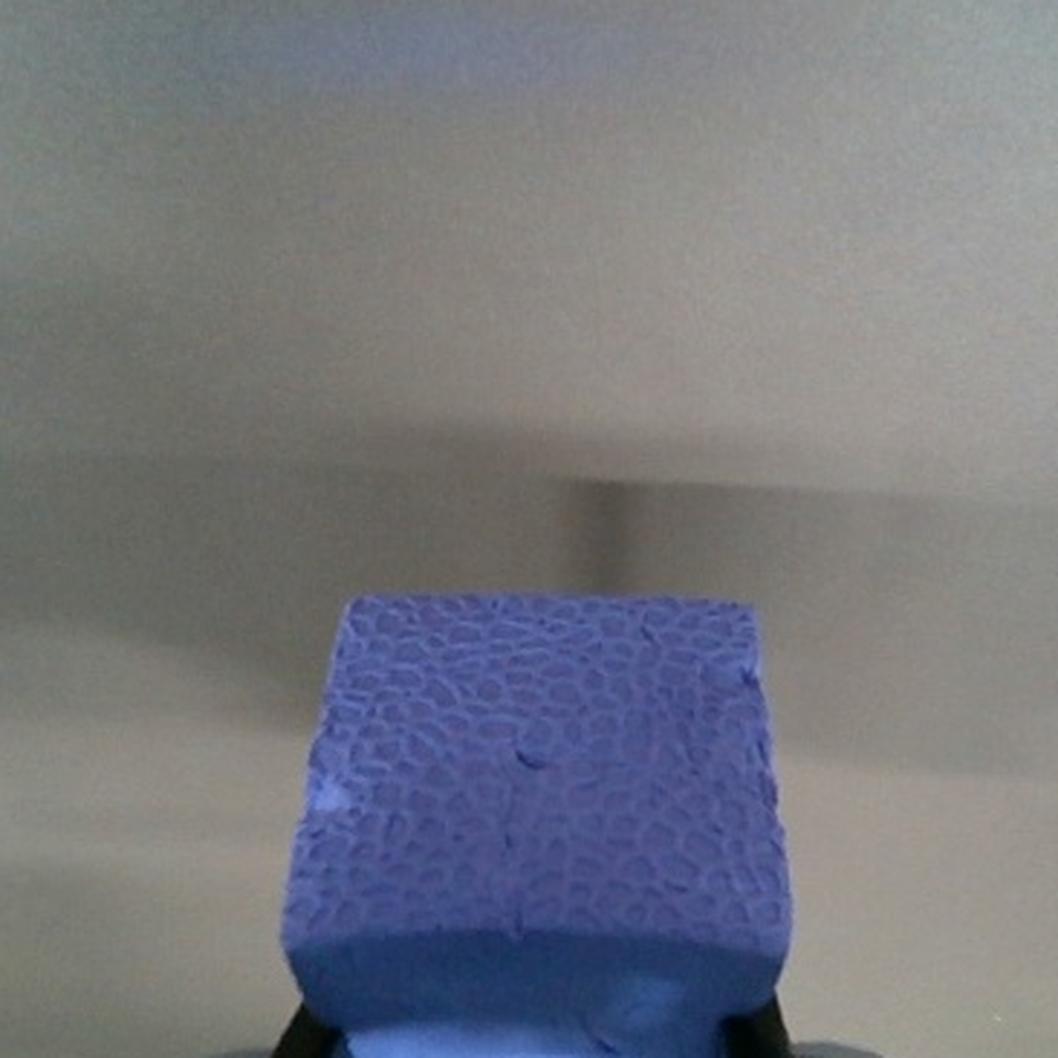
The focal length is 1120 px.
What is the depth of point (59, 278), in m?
0.18
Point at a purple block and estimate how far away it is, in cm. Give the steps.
Position in the image: (542, 833)
Edges: (301, 822), (777, 832)
Size in the image = √((777 - 301)² + (832 - 822)²) = 476 px
True size ≈ 5.6 cm
Depth = focal length · true size / size in the image = 1120 · 5.6 / 476 = 13.2 cm
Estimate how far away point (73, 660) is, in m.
0.23
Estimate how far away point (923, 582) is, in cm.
21.0
